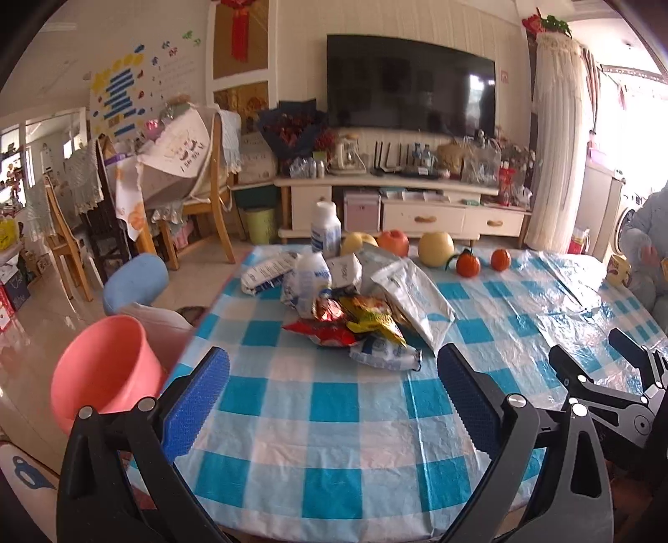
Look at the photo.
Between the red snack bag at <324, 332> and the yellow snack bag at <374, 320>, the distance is 7.1cm.
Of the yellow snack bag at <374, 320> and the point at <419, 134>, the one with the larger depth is the point at <419, 134>.
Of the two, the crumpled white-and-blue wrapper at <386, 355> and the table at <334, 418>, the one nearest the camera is the table.
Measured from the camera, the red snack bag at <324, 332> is 33.8cm away.
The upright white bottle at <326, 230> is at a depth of 48.4cm.
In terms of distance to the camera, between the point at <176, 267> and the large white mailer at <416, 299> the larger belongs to the point at <176, 267>.
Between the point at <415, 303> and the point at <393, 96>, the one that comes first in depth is the point at <415, 303>.
